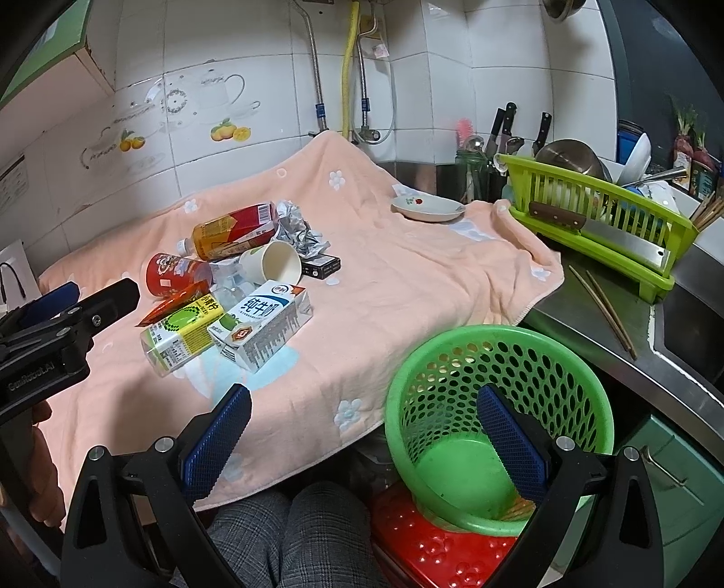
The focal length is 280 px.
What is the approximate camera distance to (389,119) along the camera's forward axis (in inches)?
28.10

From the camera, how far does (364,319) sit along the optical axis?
32.5 centimetres

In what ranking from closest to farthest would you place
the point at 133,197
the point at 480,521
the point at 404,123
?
the point at 480,521, the point at 133,197, the point at 404,123

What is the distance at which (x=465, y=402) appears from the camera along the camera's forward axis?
40.6 cm

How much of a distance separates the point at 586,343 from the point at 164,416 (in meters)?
0.497

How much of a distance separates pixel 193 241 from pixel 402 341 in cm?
35.1

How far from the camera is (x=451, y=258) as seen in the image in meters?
0.409

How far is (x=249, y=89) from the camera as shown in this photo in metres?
0.474

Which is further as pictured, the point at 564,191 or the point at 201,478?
the point at 564,191

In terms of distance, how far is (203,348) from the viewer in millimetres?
293

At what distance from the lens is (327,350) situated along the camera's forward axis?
28.8 cm

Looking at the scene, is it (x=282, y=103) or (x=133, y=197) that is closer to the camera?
(x=133, y=197)

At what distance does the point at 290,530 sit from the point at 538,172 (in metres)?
0.690

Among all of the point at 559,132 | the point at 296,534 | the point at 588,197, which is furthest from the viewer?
the point at 559,132

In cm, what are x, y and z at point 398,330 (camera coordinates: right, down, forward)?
(4.1, 2.5, 30.6)

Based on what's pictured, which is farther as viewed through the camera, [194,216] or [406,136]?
[406,136]

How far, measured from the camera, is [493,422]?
89 millimetres

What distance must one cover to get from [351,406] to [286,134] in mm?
651

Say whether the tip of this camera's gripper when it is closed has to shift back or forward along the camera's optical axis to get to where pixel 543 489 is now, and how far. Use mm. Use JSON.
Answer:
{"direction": "back", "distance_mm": 78}

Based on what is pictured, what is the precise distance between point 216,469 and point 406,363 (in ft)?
0.847

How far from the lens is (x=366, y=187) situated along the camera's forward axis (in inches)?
25.17

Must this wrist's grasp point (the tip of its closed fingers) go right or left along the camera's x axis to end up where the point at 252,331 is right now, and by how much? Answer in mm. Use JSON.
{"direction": "left", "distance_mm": 109}

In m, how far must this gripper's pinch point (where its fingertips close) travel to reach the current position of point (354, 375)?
0.148

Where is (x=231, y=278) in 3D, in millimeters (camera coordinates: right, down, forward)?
(-209, -47, 414)

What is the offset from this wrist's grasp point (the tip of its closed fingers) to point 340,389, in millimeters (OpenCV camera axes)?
(-22, 45, 141)

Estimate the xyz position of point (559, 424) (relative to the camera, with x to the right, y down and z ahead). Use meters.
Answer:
(0.277, 0.163, 0.291)

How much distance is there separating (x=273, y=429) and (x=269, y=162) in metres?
0.621
